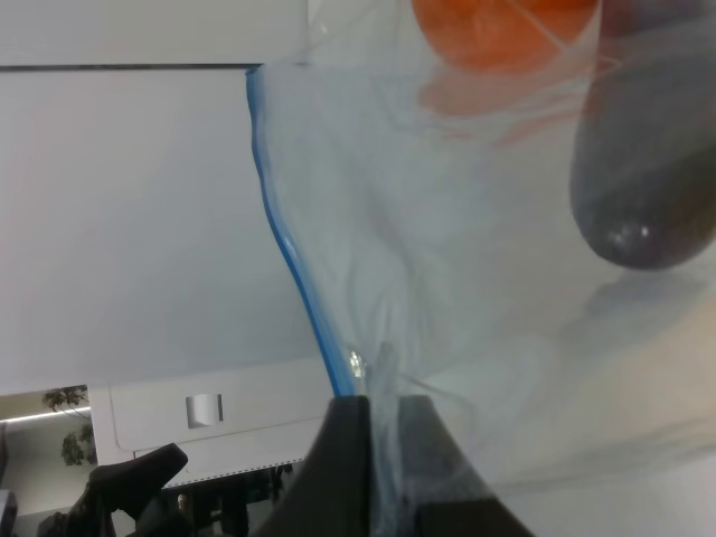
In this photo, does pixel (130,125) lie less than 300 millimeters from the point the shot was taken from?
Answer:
no
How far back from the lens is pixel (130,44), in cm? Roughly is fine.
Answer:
around 50 centimeters
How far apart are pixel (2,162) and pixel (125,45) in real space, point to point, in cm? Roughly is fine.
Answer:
around 13 centimeters
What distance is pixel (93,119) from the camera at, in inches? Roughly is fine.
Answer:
around 20 inches
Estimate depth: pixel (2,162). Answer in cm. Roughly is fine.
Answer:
around 52 centimeters
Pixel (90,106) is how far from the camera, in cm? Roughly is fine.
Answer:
around 51 centimeters
